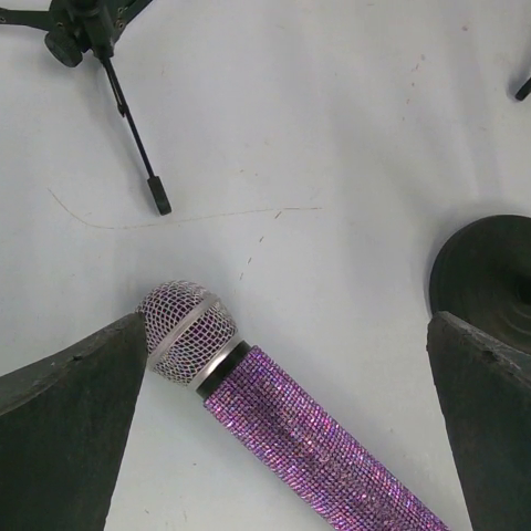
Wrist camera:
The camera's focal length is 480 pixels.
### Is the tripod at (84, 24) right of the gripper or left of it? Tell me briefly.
Should be left.

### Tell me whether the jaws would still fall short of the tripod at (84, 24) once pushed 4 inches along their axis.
Yes.

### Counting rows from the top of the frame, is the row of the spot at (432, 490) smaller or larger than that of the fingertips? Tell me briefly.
The row number is larger for the spot at (432, 490).

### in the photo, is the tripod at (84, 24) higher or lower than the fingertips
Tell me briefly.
The tripod at (84, 24) is higher in the photo.

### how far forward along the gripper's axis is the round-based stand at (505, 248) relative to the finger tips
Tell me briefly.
Something like 4.6 inches.

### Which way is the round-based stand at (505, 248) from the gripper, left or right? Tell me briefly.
right

